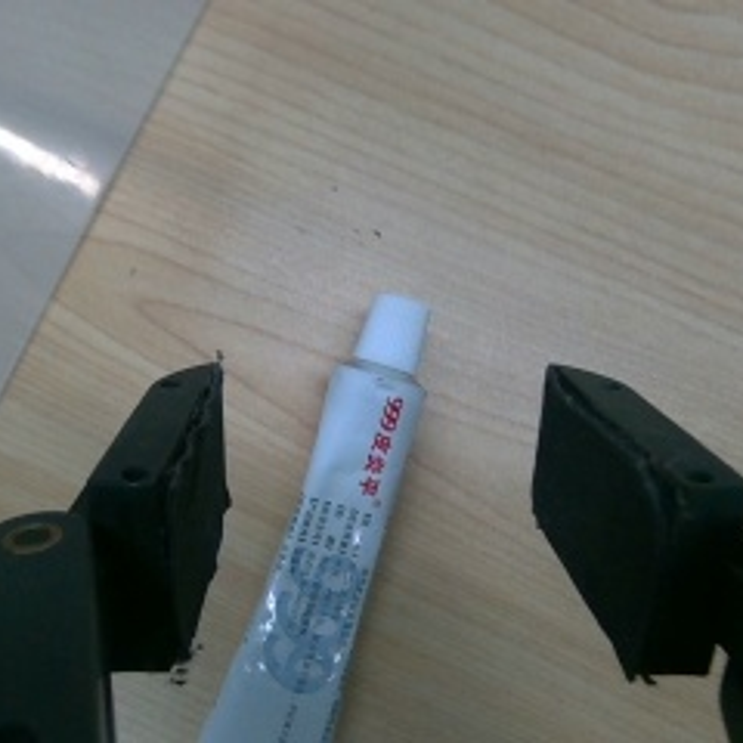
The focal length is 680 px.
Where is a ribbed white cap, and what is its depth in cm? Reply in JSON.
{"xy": [391, 345], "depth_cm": 15.1}
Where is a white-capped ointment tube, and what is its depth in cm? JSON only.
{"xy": [283, 691], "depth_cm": 14.6}
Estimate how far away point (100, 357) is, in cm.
16.9
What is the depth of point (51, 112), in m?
0.172
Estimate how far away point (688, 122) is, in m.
0.172
